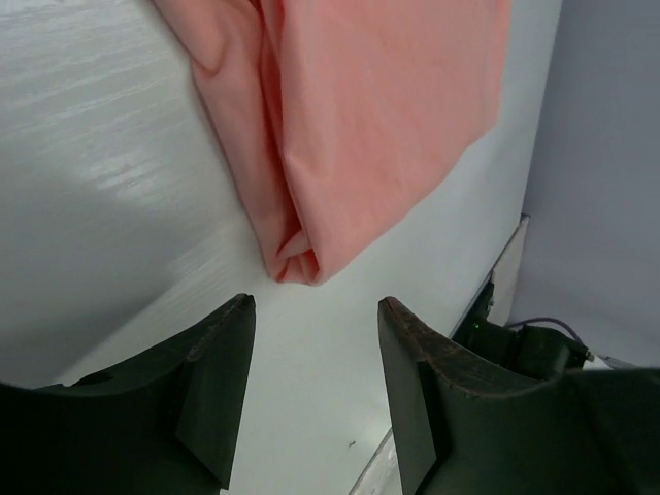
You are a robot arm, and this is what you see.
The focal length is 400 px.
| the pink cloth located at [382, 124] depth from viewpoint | 0.186 m |
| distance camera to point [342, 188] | 0.176 m |
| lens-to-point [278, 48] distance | 0.135 m |
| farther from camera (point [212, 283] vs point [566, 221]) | point [566, 221] |
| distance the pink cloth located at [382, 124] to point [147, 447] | 0.162 m |
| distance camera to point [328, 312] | 0.259 m |
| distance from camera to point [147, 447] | 0.061 m |
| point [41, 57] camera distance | 0.101 m |
